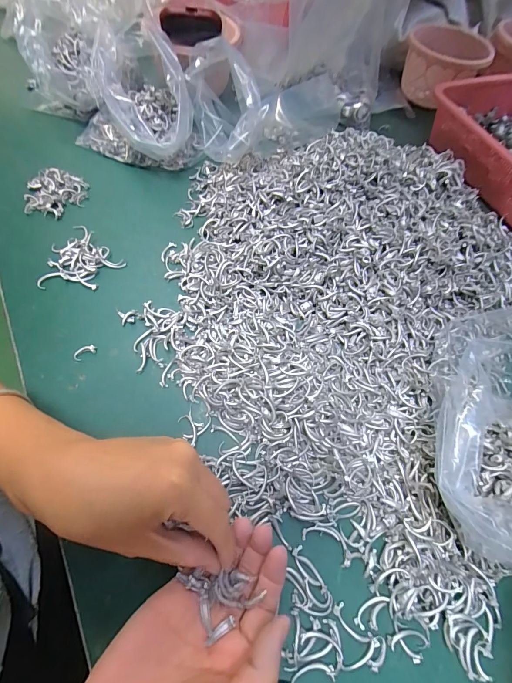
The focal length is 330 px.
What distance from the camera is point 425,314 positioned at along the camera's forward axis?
35.4 cm

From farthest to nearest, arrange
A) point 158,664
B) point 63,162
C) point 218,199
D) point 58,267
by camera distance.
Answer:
point 63,162
point 218,199
point 58,267
point 158,664

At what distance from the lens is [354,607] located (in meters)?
0.24

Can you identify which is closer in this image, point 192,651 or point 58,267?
point 192,651

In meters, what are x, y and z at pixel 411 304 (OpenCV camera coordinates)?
(0.171, -0.041, 0.359)

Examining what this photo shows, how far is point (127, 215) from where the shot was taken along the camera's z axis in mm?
423

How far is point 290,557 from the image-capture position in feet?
0.84

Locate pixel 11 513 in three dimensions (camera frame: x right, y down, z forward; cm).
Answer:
(-23.6, 16.6, 31.6)

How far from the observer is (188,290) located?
36.9cm

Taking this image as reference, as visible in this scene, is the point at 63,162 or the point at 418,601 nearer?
the point at 418,601

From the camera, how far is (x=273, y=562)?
0.643 feet

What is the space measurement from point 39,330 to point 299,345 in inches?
10.42

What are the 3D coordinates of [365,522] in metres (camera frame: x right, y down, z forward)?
(0.091, 0.151, 0.272)

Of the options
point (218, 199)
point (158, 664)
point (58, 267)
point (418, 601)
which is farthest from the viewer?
point (218, 199)

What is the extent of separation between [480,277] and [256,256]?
0.834 ft

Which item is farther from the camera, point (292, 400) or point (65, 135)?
point (65, 135)

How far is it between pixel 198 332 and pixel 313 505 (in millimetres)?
196

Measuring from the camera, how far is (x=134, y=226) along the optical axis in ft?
1.35

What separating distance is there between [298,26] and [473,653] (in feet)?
2.50

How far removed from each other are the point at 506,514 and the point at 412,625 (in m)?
0.11

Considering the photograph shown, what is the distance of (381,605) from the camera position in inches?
9.68

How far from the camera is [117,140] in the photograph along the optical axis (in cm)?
46.2

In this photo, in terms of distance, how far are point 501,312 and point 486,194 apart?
0.749 ft
